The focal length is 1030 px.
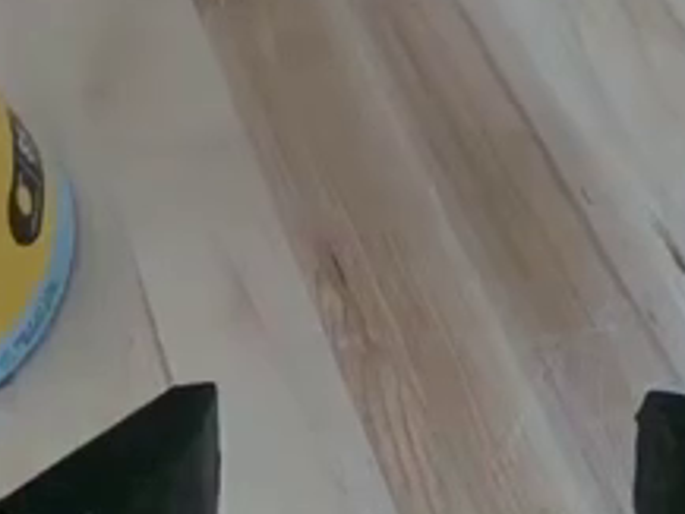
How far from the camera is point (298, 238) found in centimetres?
29.4

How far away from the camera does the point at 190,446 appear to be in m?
0.090

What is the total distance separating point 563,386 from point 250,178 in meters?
0.109

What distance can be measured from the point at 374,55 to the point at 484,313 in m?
0.091

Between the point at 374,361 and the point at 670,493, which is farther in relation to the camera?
the point at 374,361

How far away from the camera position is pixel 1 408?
0.288m

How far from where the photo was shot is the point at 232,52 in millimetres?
325

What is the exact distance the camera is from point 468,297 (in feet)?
0.910

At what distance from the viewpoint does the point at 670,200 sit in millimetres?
279

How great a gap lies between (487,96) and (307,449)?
0.116m

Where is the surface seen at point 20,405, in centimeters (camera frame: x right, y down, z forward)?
(-9.1, 4.2, 28.8)

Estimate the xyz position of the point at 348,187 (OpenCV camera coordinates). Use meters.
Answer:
(0.002, -0.020, 0.298)

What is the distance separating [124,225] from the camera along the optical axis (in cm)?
30.6

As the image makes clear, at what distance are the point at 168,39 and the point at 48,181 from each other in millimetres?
70

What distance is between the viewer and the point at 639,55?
0.299 metres

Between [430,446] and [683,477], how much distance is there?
0.173 meters

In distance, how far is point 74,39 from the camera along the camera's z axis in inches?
13.31

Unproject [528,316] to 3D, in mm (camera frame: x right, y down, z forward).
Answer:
(49, 16, 273)

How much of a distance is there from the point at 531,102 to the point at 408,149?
0.038m
